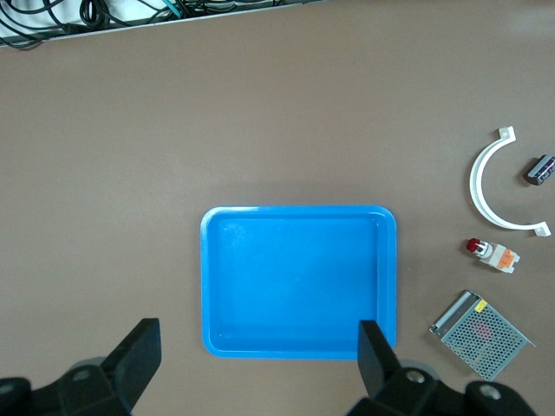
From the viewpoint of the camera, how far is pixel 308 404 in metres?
0.605

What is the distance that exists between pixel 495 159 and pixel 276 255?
423mm

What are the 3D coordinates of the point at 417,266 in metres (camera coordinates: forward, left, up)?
(0.596, -0.244, -0.098)

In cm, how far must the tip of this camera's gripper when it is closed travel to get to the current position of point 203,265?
43.7

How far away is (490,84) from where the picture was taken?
0.587m

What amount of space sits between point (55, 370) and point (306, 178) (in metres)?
0.584

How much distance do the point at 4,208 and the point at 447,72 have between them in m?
0.840

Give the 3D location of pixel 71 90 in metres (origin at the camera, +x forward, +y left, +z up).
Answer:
(0.610, 0.382, 0.222)

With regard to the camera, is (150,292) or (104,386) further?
(150,292)

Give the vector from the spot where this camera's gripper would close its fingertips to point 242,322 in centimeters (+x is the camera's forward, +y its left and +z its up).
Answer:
(44.0, 5.8, -13.8)

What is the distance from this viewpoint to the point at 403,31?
0.590 metres

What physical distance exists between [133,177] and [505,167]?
663 mm

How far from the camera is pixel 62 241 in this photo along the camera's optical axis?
615 millimetres

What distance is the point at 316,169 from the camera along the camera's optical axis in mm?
598

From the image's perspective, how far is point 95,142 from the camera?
2.000 ft

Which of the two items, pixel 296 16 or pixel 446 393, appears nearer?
pixel 446 393

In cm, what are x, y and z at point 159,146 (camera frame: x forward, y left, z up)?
(60.6, 21.9, 11.9)

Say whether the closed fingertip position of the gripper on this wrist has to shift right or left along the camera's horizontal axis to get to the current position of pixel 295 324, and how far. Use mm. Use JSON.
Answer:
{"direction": "right", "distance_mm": 37}

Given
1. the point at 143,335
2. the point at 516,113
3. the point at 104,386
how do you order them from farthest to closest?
the point at 516,113 > the point at 143,335 > the point at 104,386

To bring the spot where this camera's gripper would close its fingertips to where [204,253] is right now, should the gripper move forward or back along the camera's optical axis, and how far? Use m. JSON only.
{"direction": "forward", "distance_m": 0.417}

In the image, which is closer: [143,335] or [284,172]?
[143,335]

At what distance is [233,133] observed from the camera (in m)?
0.602

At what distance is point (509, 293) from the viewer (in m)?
0.591

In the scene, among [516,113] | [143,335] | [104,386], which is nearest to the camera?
[104,386]

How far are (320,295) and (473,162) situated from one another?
359 millimetres

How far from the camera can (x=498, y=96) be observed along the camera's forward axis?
58.6 cm

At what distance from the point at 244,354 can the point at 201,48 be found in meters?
0.546
